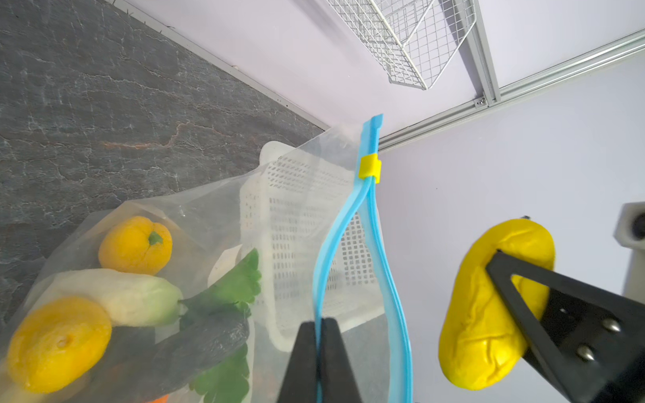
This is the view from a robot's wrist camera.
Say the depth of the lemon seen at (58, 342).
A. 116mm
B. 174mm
B

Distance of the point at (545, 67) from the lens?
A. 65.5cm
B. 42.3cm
A

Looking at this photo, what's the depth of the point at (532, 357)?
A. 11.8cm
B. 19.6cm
B

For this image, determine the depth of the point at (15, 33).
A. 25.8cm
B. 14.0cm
A

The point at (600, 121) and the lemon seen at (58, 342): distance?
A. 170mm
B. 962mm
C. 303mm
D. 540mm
B

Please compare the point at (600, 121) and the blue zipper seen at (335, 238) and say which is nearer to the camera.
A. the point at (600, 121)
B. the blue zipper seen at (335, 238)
B

